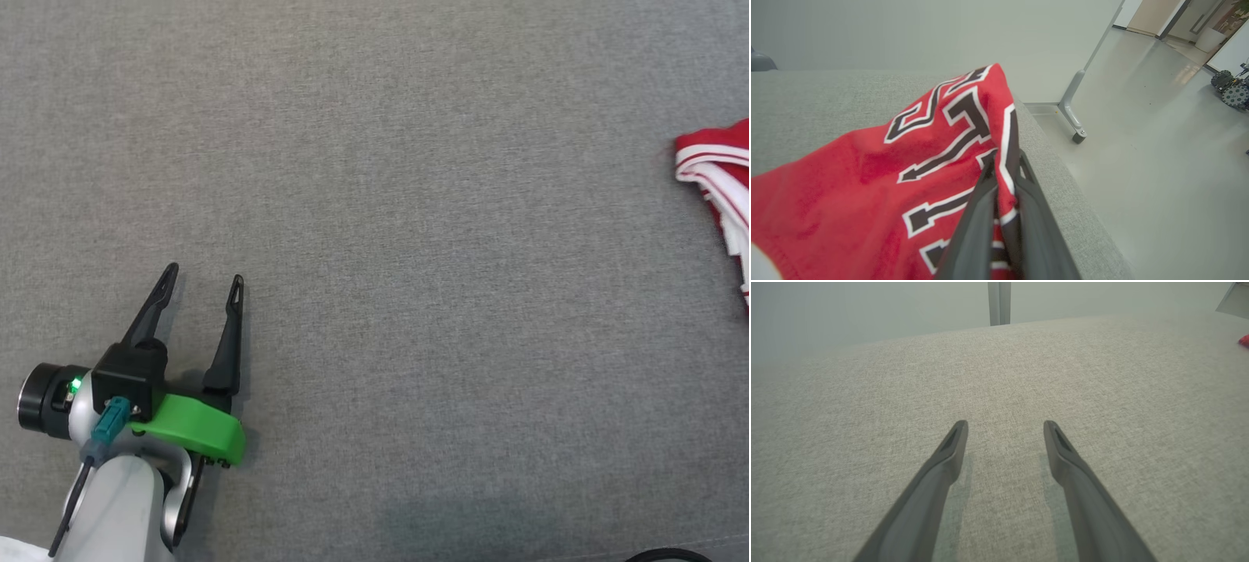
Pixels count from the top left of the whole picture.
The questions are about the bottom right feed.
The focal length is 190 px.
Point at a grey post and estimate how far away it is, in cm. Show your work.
Location: (999, 302)
Edge pixels: (988, 303), (1011, 303)
Span in pixels = 1011 - 988 = 23 px
Physical span ≈ 7.0 cm
Depth = focal length * physical span / span in pixels = 190 * 7.0 / 23 = 57.8 cm
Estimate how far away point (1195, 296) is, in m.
0.724
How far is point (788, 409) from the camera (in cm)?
15.5
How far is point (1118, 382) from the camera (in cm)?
17.1
